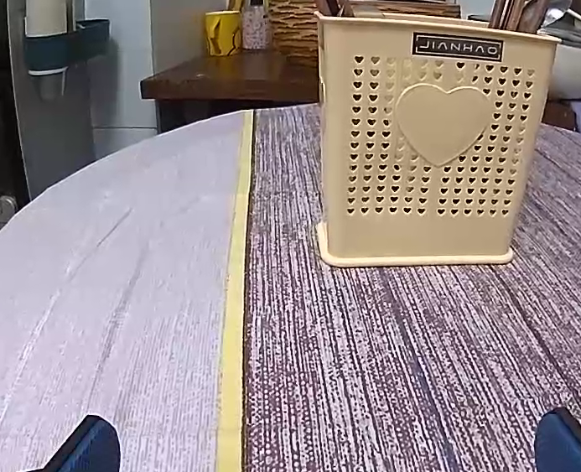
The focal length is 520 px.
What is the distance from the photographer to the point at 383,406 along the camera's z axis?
221 millimetres

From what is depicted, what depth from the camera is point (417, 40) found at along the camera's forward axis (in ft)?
0.844

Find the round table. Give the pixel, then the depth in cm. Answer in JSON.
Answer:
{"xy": [80, 306], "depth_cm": 29.0}

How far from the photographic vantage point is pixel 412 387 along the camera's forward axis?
230 mm

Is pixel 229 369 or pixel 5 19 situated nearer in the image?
pixel 229 369

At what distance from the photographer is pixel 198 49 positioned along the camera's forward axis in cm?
114.0

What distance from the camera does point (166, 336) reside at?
0.875 feet

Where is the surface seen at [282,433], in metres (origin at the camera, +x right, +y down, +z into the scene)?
(-0.004, 0.084, 0.208)

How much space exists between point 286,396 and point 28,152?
822 mm

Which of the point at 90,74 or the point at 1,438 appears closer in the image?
the point at 1,438

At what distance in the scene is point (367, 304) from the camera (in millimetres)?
291

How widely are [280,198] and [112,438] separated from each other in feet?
1.056

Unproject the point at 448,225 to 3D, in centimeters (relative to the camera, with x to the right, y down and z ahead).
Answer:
(10.0, -0.8, 31.6)

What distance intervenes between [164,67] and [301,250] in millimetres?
806

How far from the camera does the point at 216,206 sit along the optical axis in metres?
0.405

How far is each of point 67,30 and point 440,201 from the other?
745mm

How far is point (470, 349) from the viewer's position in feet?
0.828

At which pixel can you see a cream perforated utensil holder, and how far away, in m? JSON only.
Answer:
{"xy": [427, 147], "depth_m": 0.288}

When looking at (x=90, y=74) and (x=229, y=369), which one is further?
(x=90, y=74)
